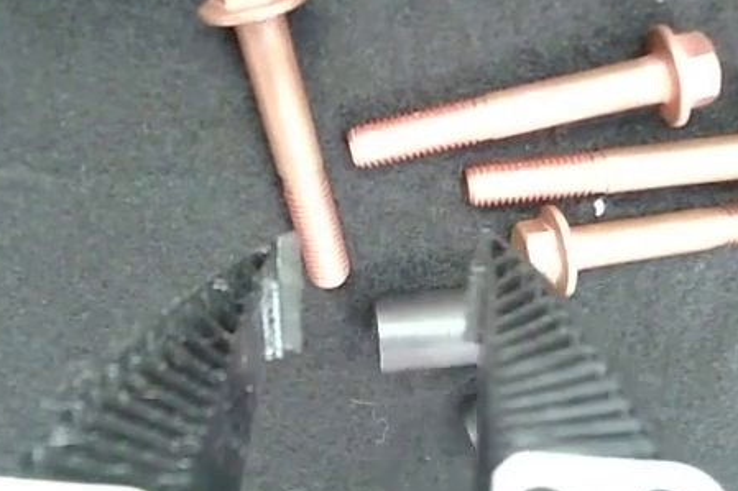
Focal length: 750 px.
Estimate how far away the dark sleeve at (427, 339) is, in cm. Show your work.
Physical span ~ 1.6 cm
Endpoints: (422, 289), (430, 368)
Span in the image = sqrt((430 - 422)**2 + (368 - 289)**2) = 79 px
Depth = focal length * physical span / span in the image = 750 * 1.6 / 79 = 15.2 cm
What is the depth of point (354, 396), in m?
0.167
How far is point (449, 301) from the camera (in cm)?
15.4
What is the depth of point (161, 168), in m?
0.146
